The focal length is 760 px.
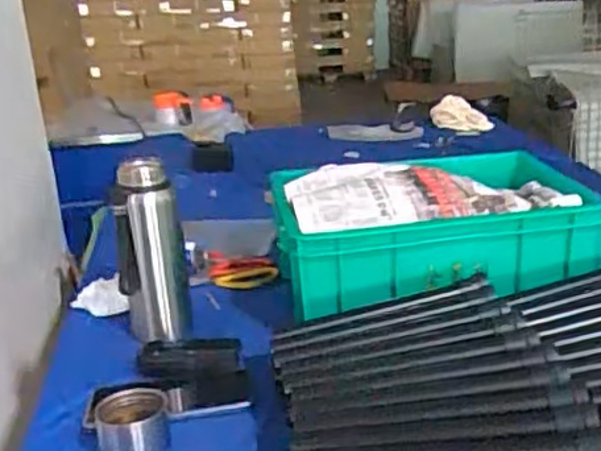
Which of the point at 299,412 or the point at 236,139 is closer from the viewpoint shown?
the point at 299,412

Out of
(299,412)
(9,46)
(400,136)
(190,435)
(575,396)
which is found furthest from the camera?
(400,136)

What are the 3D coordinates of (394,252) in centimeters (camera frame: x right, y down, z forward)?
(11.2, 3.2, 88.3)

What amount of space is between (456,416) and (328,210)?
377 millimetres

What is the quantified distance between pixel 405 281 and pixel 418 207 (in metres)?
0.097

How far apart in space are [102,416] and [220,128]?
1300 mm

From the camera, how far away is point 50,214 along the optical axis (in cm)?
171.7

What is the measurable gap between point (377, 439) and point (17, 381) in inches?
46.18

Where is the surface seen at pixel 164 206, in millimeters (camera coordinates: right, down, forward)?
(-154, -22, 925)

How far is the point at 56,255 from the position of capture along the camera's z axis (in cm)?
176.0

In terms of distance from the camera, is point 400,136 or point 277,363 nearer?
point 277,363

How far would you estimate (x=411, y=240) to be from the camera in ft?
2.863

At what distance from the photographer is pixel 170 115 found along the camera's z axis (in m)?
2.155

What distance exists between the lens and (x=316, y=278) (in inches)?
35.06

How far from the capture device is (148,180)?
2.892 feet

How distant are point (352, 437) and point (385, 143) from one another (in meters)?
1.291

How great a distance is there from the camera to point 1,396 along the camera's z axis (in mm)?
1526

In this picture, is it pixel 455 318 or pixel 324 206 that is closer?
pixel 455 318

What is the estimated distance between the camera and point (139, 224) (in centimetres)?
93.1

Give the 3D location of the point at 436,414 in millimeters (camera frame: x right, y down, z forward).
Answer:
(115, 159, 624)

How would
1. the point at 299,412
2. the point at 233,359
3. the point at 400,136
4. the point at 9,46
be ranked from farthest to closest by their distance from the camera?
the point at 400,136, the point at 9,46, the point at 233,359, the point at 299,412

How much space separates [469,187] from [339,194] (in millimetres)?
175

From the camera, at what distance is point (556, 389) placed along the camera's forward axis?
0.616 m
